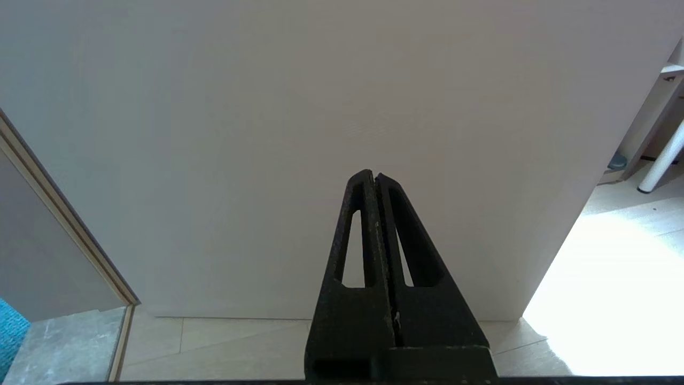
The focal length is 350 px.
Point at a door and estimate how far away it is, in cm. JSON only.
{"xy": [320, 107], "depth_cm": 48.4}
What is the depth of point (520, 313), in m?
0.83
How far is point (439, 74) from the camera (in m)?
0.45
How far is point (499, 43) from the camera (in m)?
0.42
